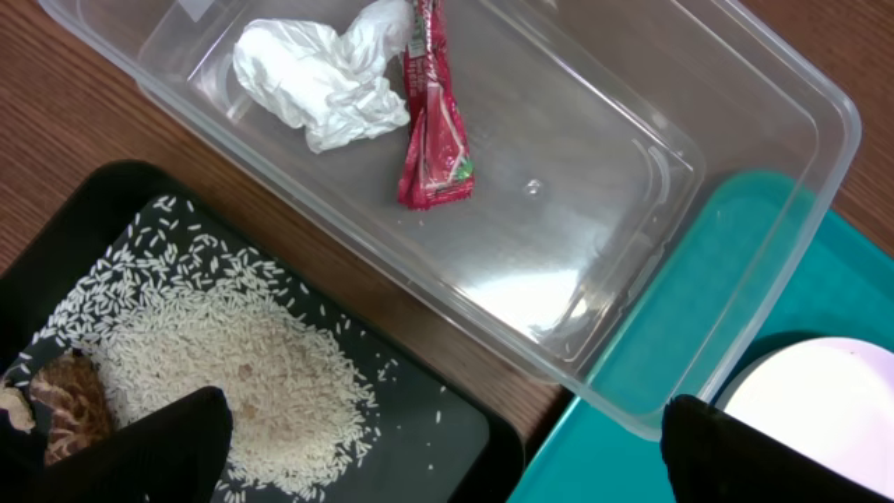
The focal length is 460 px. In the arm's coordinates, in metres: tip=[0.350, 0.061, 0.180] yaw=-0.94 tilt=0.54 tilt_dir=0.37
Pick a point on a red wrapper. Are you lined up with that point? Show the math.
Red wrapper: pixel (439, 179)
Going straight down, the gripper lands at: (400, 328)
Offset right in the image: about 0.017 m
Offset up in the image: about 0.084 m
Image right, in the arm's axes = (cos(yaw), sin(yaw)) = (cos(-0.94), sin(-0.94)) = (0.590, -0.808)
Image up, in the arm's axes = (-sin(yaw), cos(yaw)) = (0.808, 0.590)
Move = offset right * image right + offset up * image up = 0.017 * (0.590, -0.808) + 0.084 * (0.808, 0.590) = (0.078, 0.036) m
Goal = tip + move = (0.350, 0.061) + (0.078, 0.036) = (0.428, 0.097) m
Length of the move = sqrt(0.078^2 + 0.036^2) = 0.086 m
Lined up (within 0.02 m)? 0.086 >= 0.02, so no
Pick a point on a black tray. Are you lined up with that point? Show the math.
Black tray: pixel (472, 440)
Going straight down, the gripper lands at: (400, 328)
Offset right in the image: about 0.045 m
Offset up in the image: about -0.069 m
Image right, in the arm's axes = (cos(yaw), sin(yaw)) = (cos(-0.94), sin(-0.94)) = (0.590, -0.808)
Image up, in the arm's axes = (-sin(yaw), cos(yaw)) = (0.808, 0.590)
Move = offset right * image right + offset up * image up = 0.045 * (0.590, -0.808) + (-0.069) * (0.808, 0.590) = (-0.029, -0.077) m
Goal = tip + move = (0.350, 0.061) + (-0.029, -0.077) = (0.321, -0.016) m
Length of the move = sqrt((-0.029)^2 + (-0.077)^2) = 0.082 m
Lined up (within 0.02 m)? 0.082 >= 0.02, so no
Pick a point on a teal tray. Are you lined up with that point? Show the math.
Teal tray: pixel (597, 463)
Going straight down, the gripper lands at: (400, 328)
Offset right in the image: about 0.126 m
Offset up in the image: about -0.086 m
Image right, in the arm's axes = (cos(yaw), sin(yaw)) = (cos(-0.94), sin(-0.94)) = (0.590, -0.808)
Image up, in the arm's axes = (-sin(yaw), cos(yaw)) = (0.808, 0.590)
Move = offset right * image right + offset up * image up = 0.126 * (0.590, -0.808) + (-0.086) * (0.808, 0.590) = (0.005, -0.153) m
Goal = tip + move = (0.350, 0.061) + (0.005, -0.153) = (0.355, -0.092) m
Length of the move = sqrt(0.005^2 + (-0.153)^2) = 0.153 m
Lined up (within 0.02 m)? 0.153 >= 0.02, so no
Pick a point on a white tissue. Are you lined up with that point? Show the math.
White tissue: pixel (309, 70)
Going straight down, the gripper lands at: (400, 328)
Offset right in the image: about -0.050 m
Offset up in the image: about 0.130 m
Image right, in the arm's axes = (cos(yaw), sin(yaw)) = (cos(-0.94), sin(-0.94)) = (0.590, -0.808)
Image up, in the arm's axes = (-sin(yaw), cos(yaw)) = (0.808, 0.590)
Move = offset right * image right + offset up * image up = -0.050 * (0.590, -0.808) + 0.130 * (0.808, 0.590) = (0.076, 0.117) m
Goal = tip + move = (0.350, 0.061) + (0.076, 0.117) = (0.426, 0.178) m
Length of the move = sqrt(0.076^2 + 0.117^2) = 0.140 m
Lined up (within 0.02 m)? 0.140 >= 0.02, so no
